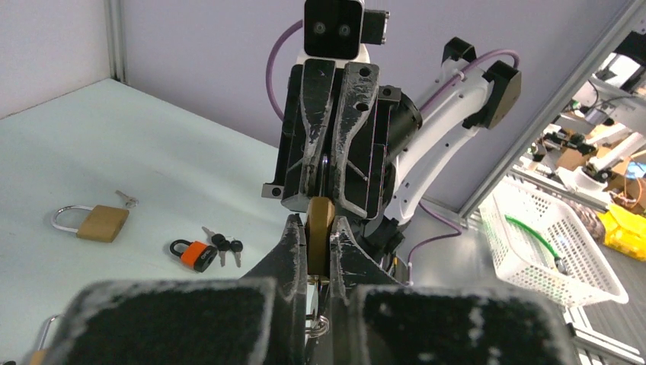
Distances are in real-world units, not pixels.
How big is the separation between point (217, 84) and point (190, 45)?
4.40 inches

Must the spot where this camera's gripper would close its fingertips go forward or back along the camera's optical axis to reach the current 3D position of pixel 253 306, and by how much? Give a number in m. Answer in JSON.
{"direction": "back", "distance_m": 0.115}

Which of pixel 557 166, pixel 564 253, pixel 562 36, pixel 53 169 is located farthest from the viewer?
pixel 557 166

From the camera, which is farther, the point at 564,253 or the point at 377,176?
the point at 564,253

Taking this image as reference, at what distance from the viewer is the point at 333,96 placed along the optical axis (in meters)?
0.21

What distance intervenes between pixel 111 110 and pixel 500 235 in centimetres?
95.8

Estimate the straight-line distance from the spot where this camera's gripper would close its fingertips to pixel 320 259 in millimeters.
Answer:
33

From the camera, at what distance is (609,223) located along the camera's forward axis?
274.3 cm

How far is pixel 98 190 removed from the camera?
0.58m

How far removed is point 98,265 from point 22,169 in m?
0.25

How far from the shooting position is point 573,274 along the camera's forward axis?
0.79 m

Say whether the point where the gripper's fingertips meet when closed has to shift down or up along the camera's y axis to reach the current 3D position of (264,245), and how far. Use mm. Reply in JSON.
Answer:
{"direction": "down", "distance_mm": 98}

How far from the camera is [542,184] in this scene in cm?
119.1

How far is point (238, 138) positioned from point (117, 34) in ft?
1.34

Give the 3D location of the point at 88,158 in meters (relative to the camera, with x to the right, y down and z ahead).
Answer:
(-0.463, -0.048, 0.634)

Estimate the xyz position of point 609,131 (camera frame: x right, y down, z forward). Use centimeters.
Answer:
(95.8, -17.5, 109.3)

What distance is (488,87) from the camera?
37.5 cm

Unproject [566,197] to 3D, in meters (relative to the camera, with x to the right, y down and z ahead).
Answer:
(0.874, 0.052, 1.179)

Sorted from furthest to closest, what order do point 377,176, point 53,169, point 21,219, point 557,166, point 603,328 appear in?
point 557,166, point 603,328, point 53,169, point 21,219, point 377,176

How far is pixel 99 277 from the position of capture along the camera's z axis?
0.47 meters

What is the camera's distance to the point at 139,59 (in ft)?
2.85

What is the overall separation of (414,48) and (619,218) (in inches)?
122.44

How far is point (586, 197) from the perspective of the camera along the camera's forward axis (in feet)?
3.86

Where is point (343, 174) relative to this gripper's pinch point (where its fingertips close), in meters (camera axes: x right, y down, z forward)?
(0.010, -0.023, 0.016)

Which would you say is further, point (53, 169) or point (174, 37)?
point (174, 37)

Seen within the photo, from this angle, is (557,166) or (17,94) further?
(557,166)

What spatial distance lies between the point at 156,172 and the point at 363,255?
66.8cm
